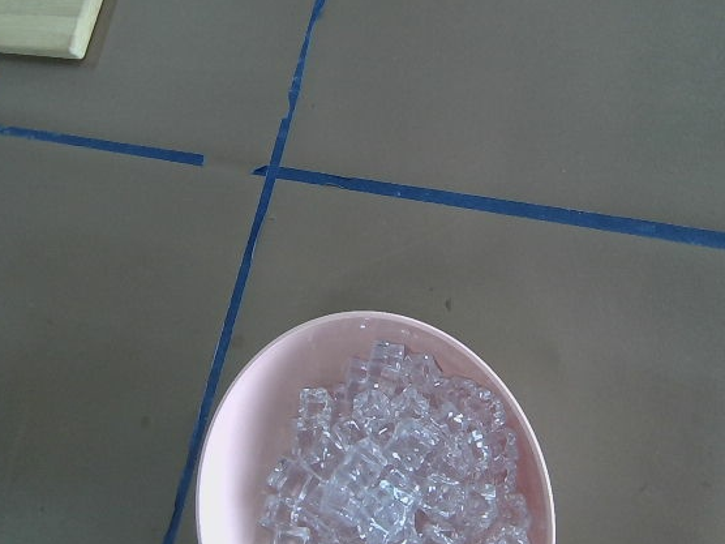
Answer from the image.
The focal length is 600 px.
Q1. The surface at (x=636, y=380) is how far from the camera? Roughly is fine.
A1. approx. 36 centimetres

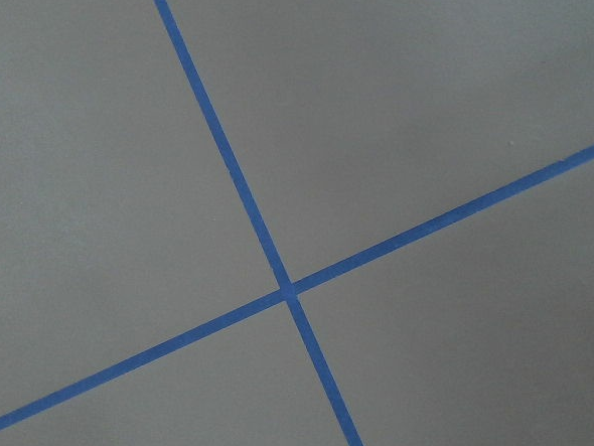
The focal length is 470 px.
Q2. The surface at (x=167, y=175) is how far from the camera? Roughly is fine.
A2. approx. 40 centimetres

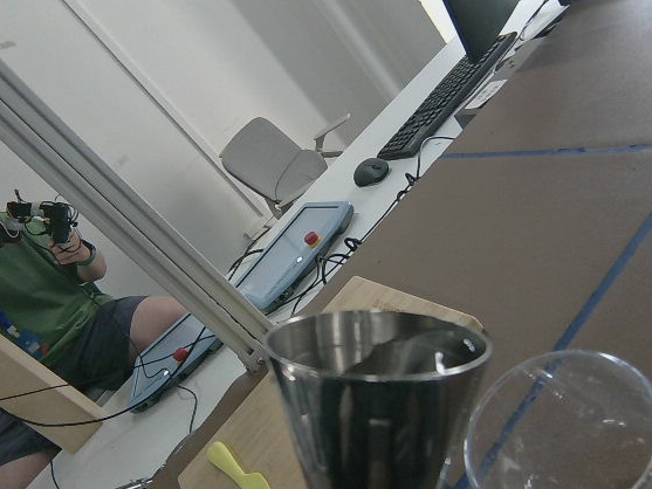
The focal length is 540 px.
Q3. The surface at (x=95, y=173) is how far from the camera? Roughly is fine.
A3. approx. 62 centimetres

